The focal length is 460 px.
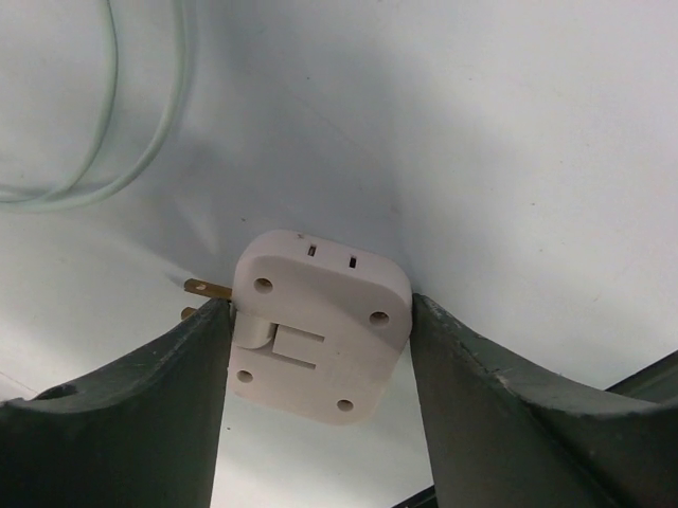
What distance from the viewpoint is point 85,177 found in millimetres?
142

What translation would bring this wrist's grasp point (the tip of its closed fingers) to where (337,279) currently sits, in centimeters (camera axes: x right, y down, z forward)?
(0.5, -1.0, -1.6)

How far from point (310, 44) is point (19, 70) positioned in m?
0.086

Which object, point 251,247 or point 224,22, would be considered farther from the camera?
point 251,247

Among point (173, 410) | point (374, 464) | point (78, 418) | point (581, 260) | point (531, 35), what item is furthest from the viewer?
point (374, 464)

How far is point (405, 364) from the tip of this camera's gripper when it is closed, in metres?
0.041

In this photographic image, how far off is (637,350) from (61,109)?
0.196m

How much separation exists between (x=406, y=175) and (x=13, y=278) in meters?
0.152

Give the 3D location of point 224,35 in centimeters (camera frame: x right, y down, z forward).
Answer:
(-3.0, -5.7, 11.7)

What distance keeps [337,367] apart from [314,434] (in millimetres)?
57

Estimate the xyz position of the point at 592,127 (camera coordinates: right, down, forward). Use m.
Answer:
(0.065, -0.032, 0.118)

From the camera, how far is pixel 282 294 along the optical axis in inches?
5.42

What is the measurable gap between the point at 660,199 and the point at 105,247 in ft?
0.562

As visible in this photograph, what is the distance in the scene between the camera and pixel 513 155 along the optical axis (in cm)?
12.4

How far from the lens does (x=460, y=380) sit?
0.098m

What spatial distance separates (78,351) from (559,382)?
7.07 inches

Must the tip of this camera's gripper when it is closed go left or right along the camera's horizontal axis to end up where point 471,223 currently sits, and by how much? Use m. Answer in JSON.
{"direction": "right", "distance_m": 0.045}

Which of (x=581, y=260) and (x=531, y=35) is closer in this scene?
(x=531, y=35)

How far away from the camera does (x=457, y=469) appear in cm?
10.1

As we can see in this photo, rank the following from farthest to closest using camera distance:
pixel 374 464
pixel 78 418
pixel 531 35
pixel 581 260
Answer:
1. pixel 374 464
2. pixel 581 260
3. pixel 531 35
4. pixel 78 418

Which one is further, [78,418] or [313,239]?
[313,239]

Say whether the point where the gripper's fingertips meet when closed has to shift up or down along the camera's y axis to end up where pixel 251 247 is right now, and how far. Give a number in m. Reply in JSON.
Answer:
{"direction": "up", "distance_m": 0.020}

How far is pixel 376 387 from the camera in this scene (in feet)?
0.501

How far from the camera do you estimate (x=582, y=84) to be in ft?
0.371

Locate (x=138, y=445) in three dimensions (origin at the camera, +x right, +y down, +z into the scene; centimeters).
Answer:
(-3.2, 3.1, 7.2)

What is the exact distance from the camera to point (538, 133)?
12.0 cm

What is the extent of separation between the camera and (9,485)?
0.047 metres
